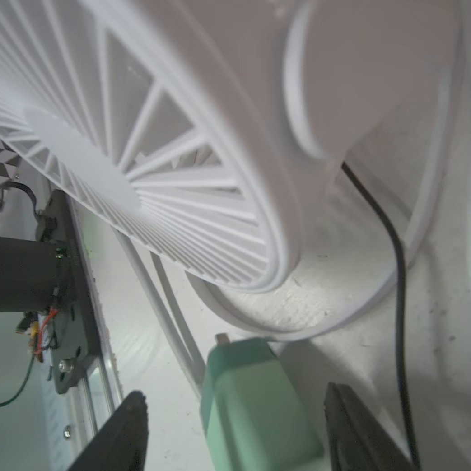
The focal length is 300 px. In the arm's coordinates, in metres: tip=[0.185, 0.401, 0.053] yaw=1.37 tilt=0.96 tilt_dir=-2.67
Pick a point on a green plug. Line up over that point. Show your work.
Green plug: at (256, 412)
Going straight down, the gripper lands at: (235, 387)
Gap right in the image ≈ 0.007 m
Gap up in the image ≈ -0.006 m
Image right, in the arm's axes = (cos(yaw), sin(yaw)) = (cos(1.37), sin(1.37)) = (0.199, 0.980)
Image up, in the arm's axes = (-sin(yaw), cos(yaw)) = (-0.980, 0.199)
Move = gap right × image right + gap up × image up = 0.007 × (0.199, 0.980) + (-0.006) × (-0.980, 0.199) = (0.007, 0.006) m
Goal = tip + move = (0.185, 0.401) + (0.007, 0.006) = (0.192, 0.407) m
Length of the move = √(0.007² + 0.006²) = 0.009 m
Already lined up (within 0.02 m)? 0.009 < 0.02, so yes
